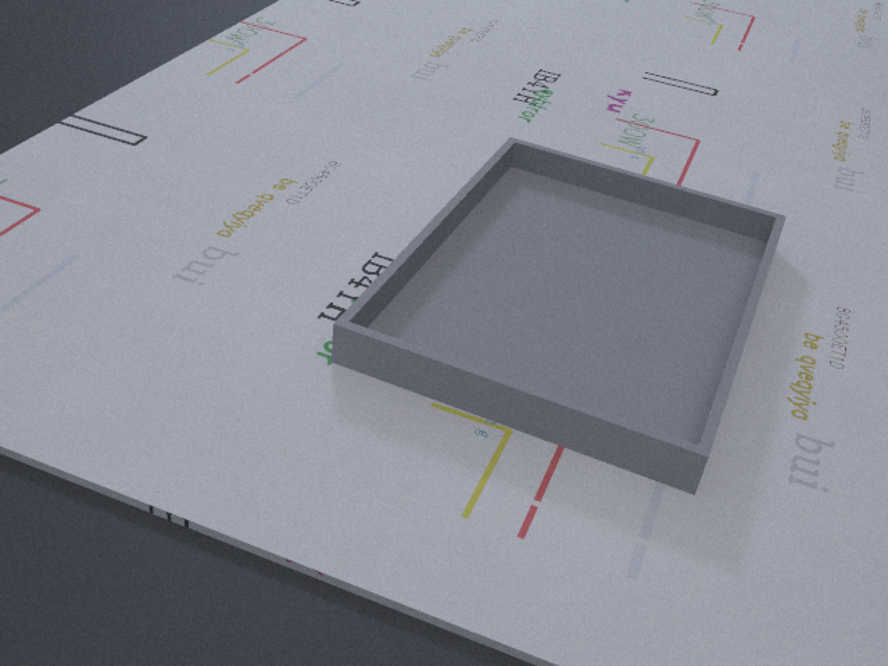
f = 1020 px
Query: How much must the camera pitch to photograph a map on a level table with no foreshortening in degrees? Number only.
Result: 54
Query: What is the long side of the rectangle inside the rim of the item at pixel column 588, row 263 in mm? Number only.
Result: 109
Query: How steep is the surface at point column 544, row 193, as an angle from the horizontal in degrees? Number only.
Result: 0
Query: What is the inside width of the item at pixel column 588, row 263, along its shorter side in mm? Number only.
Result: 80
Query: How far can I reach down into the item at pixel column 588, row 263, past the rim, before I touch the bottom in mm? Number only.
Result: 8
